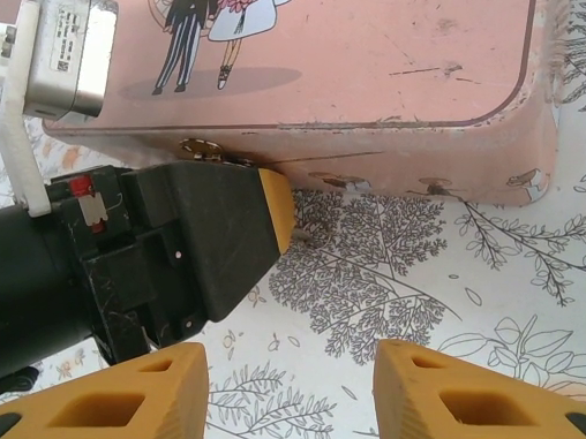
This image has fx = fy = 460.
How much distance separates the camera from the tiny padlock seen at x=202, y=150 (cm)? Leave out the unit.
19.7
Guess how far the spot at pixel x=352, y=153 is from the lens. I need it in cm. Leave out the unit.
16.1
What distance is the spot at pixel x=531, y=394 from the camera at (cm)? Leave out the unit.
7.0
Does the camera see the spot at pixel x=178, y=424 from a shorter distance than the spot at pixel x=158, y=286? Answer yes or no.
Yes
Depth reading at the spot at pixel x=270, y=432 (cm)? Leave out the unit.
22.5
